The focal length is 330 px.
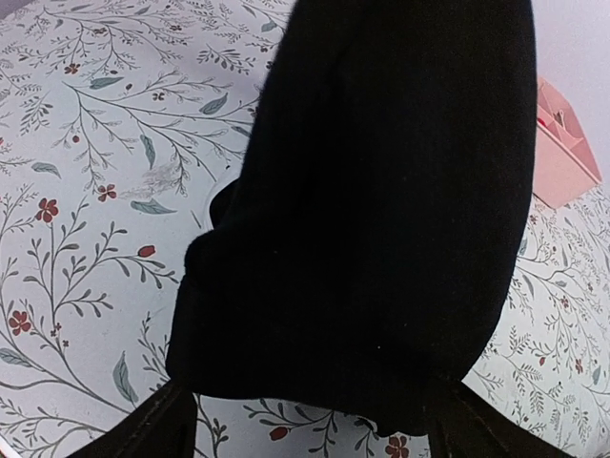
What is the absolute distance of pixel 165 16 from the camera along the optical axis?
0.308m

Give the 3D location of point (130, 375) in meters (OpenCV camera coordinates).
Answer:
(-0.096, 0.081, 0.146)

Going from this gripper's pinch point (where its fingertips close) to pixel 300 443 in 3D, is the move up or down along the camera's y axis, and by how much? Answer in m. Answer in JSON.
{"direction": "down", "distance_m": 0.070}

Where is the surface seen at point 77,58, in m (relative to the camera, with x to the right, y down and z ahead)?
(-0.231, -0.169, 0.241)

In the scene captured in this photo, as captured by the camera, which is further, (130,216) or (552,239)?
(552,239)

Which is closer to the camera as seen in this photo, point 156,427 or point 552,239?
point 156,427

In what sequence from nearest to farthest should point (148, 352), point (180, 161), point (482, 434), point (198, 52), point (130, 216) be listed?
point (482, 434) → point (148, 352) → point (130, 216) → point (180, 161) → point (198, 52)

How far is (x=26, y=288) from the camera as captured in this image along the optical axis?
145 mm

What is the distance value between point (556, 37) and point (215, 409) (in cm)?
65.2

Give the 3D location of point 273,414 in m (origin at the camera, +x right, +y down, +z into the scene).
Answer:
(-0.019, 0.105, 0.160)

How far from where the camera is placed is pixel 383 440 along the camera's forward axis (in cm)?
16.8

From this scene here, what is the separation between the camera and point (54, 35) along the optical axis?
0.248 m

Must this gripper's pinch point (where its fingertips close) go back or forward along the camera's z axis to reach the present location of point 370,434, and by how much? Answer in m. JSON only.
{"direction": "forward", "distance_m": 0.074}

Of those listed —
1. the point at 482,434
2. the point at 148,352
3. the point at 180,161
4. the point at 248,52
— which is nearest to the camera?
the point at 482,434

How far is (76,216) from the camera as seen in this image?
177 mm

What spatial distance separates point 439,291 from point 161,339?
14.7 cm

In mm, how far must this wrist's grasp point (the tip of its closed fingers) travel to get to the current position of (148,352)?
110

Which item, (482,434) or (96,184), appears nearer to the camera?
(482,434)

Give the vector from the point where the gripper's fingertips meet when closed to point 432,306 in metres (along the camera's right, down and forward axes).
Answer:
(0.038, -0.027, 0.000)

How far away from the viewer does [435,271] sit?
0.294ft

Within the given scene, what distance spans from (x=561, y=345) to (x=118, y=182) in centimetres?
42.6

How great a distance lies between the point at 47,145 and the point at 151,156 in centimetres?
9.2

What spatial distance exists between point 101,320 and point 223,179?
0.408 feet

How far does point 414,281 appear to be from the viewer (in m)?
0.091

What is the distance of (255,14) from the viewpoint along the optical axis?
14.05 inches

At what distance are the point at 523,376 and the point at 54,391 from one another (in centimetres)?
34.3

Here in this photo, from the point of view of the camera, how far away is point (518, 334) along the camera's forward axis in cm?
23.7
